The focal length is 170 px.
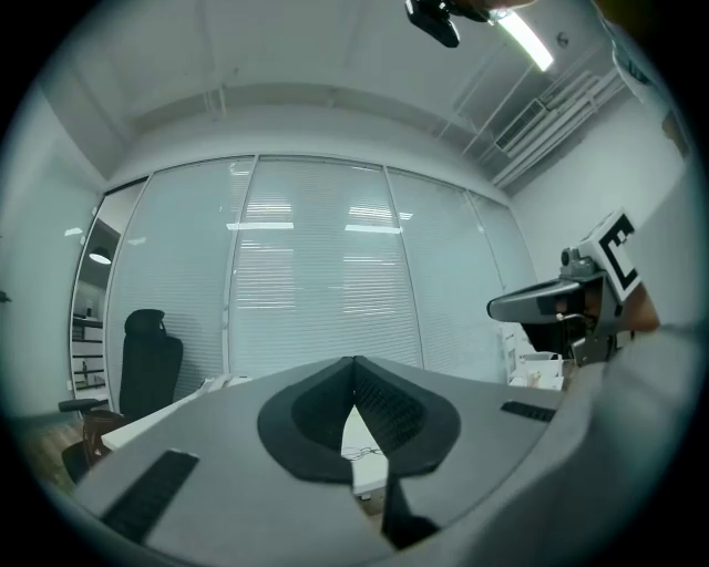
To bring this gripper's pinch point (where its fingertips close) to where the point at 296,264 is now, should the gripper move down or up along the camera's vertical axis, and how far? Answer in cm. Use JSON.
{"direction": "up", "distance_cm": 15.1}

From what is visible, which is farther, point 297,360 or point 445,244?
point 445,244

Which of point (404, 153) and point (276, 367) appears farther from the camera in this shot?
point (404, 153)

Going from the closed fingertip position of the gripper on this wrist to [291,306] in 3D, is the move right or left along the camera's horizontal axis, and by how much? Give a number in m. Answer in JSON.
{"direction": "left", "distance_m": 0.345}

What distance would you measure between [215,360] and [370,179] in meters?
1.659

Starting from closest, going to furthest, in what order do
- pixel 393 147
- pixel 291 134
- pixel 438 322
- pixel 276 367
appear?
pixel 276 367
pixel 438 322
pixel 291 134
pixel 393 147

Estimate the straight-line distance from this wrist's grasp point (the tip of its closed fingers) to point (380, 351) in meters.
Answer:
0.895

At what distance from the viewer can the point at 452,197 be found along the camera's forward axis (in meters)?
1.538

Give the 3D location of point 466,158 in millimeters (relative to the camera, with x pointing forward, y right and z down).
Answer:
(1975, 1763, -1917)

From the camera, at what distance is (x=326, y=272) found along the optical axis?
0.967 meters

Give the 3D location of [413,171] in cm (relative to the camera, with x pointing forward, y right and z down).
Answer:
(143.2, 58.9, -109.3)

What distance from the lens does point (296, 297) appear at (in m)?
0.885

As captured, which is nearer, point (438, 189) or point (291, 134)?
point (291, 134)

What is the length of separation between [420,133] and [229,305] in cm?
289.4

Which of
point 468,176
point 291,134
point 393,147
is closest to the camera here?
point 291,134

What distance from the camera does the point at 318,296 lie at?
91.8cm

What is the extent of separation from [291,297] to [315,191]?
781mm

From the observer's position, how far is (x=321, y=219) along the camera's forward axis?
41.66 inches

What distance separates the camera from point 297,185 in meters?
1.088

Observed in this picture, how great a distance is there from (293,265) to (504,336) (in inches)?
73.03

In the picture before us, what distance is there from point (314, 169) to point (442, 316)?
1.481m

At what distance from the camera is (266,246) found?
0.916 metres

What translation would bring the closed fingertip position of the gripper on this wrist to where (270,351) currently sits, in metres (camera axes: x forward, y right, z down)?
(0.664, -0.439, 0.313)

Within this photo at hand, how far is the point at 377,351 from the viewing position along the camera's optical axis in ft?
2.997

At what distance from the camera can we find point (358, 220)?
1.127m

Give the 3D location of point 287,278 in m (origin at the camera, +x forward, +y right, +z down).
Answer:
(0.900, -0.375, -0.014)

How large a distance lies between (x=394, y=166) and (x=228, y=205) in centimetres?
143.0
